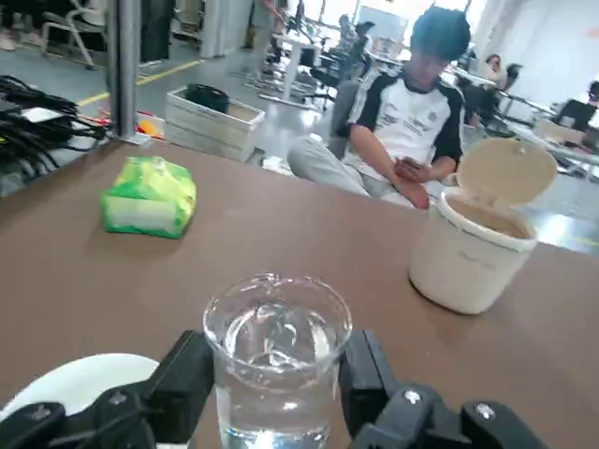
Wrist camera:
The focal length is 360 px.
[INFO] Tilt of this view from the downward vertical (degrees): 59
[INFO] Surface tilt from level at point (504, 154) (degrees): 65
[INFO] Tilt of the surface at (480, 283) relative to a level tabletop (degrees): 86
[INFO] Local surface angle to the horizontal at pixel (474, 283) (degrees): 86
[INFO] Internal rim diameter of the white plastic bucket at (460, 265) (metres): 0.119
